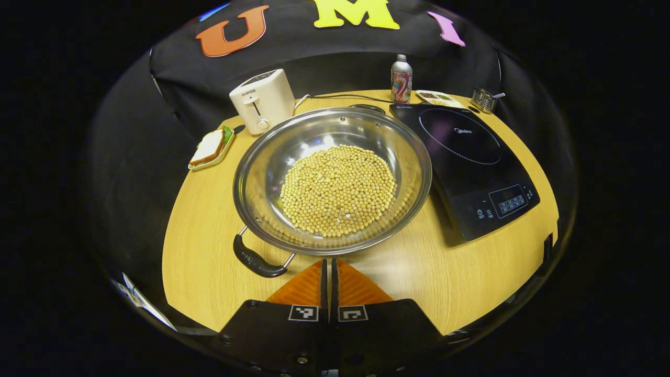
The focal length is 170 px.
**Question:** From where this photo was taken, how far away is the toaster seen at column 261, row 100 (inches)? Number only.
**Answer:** 12.0

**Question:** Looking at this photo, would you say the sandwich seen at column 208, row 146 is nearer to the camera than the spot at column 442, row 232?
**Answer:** No.

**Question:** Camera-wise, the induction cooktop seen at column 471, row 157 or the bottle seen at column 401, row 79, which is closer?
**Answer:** induction cooktop

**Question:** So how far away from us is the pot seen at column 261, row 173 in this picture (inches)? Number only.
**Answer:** 9.4

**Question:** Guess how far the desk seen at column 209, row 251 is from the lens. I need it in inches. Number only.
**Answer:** 8.4

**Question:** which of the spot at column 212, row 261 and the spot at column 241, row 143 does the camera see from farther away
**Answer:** spot at column 241, row 143

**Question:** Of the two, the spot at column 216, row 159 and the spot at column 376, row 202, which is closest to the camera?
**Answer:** spot at column 376, row 202

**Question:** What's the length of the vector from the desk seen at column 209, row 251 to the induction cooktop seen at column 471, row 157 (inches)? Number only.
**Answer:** 18.6

